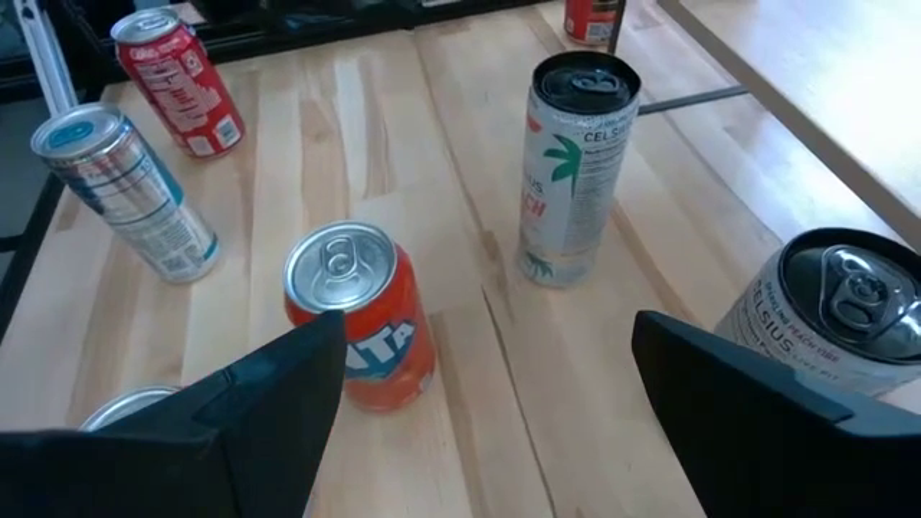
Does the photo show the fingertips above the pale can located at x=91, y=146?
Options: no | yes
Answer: no
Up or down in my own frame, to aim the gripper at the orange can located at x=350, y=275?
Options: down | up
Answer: down
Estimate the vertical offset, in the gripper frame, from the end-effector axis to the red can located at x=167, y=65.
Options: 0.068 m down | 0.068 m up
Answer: 0.068 m up
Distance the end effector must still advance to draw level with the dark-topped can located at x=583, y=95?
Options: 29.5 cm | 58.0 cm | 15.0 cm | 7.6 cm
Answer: 15.0 cm
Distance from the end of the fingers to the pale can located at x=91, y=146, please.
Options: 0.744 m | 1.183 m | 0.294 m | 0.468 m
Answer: 0.294 m
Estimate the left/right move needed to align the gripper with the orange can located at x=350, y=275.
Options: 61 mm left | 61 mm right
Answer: 61 mm left
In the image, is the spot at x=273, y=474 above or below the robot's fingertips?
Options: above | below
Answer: below
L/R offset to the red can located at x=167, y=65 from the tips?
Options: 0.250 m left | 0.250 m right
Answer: 0.250 m left
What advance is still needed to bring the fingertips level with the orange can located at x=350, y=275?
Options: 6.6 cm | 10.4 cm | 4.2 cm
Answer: 10.4 cm
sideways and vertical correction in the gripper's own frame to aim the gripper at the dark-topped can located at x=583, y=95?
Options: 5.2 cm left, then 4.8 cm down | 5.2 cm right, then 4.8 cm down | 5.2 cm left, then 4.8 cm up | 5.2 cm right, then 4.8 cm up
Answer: 5.2 cm right, then 4.8 cm up
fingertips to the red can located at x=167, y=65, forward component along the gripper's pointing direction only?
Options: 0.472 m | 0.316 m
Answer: 0.316 m
